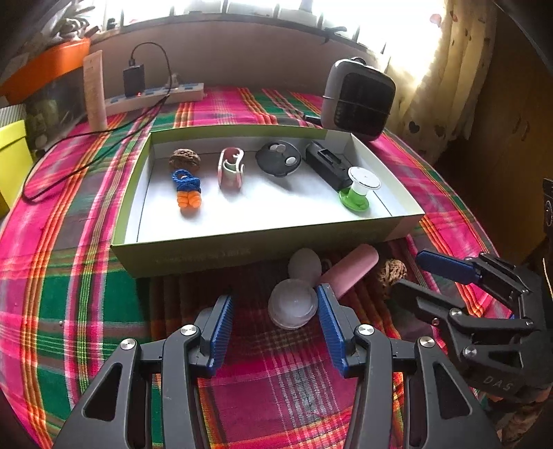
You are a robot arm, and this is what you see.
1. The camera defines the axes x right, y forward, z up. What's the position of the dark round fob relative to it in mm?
(3, 200, 75)
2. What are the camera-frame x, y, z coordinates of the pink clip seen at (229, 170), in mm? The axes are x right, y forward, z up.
(-42, 180, 57)
